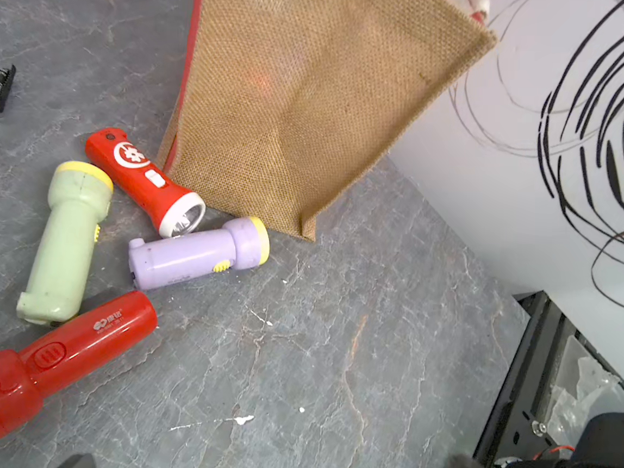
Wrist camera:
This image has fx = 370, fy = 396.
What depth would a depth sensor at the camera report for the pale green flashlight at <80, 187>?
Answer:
roughly 28.6 cm
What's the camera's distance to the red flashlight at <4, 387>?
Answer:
roughly 21.2 cm
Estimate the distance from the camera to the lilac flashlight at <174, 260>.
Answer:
roughly 30.2 cm
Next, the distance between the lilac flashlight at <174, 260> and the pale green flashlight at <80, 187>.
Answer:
roughly 8.9 cm
